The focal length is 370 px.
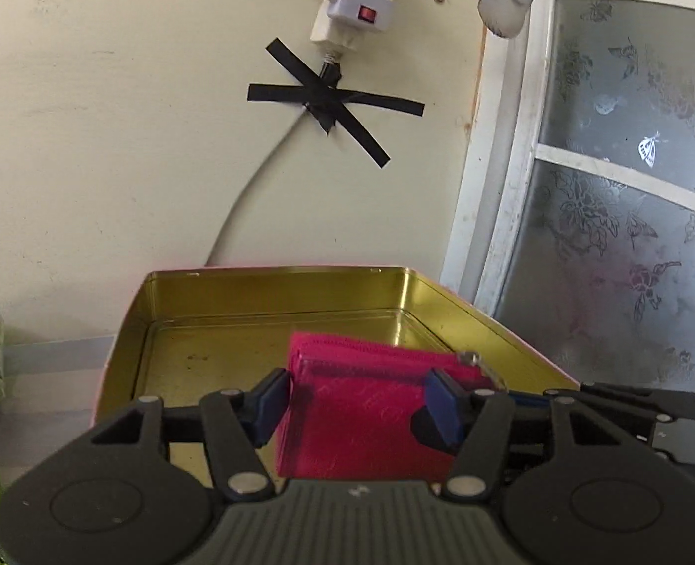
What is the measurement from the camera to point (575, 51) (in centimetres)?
38.2

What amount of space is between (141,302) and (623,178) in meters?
0.567

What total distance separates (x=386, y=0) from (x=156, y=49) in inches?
9.10

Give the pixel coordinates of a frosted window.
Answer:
[639,219]

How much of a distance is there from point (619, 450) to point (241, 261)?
15.46 inches

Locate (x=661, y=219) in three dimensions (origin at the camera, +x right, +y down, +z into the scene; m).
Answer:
(0.384, -0.081, 0.329)

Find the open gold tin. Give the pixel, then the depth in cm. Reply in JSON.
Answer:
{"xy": [207, 338], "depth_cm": 35.7}

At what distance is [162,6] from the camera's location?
9.69 inches

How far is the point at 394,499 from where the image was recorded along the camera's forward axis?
56 millimetres

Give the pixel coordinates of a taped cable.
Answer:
(326, 105)

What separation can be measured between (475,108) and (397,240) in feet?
0.786

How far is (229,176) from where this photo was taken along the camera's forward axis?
1.179ft

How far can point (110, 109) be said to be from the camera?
10.47 inches

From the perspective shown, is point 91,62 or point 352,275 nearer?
point 91,62

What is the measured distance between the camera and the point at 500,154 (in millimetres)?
500

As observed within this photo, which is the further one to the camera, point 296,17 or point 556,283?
point 556,283

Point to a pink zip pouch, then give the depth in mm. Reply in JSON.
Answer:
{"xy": [366, 408], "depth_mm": 143}

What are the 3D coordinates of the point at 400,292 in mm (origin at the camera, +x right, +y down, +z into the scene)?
(65, 13, 455)

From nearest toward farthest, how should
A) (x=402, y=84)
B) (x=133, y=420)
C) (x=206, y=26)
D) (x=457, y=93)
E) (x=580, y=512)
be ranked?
(x=580, y=512) < (x=133, y=420) < (x=206, y=26) < (x=402, y=84) < (x=457, y=93)

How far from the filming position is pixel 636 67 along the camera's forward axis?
31.2cm

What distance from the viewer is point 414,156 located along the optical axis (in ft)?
1.559
